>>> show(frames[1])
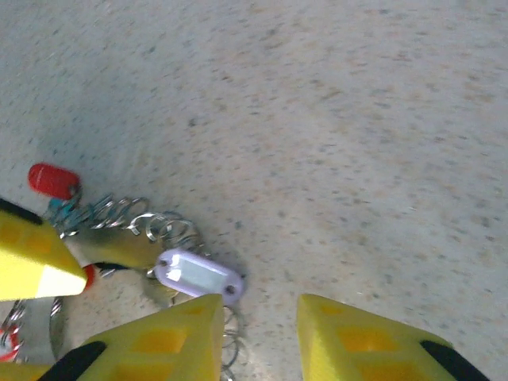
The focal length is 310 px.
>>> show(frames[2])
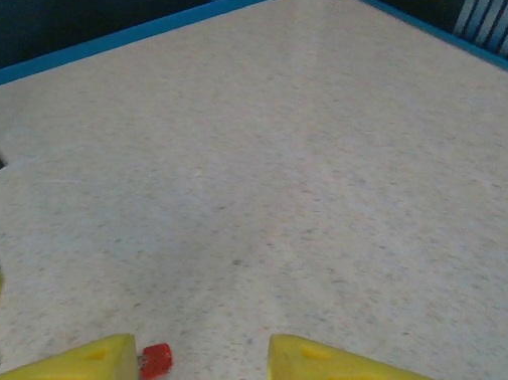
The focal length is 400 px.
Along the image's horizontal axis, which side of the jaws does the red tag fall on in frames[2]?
left
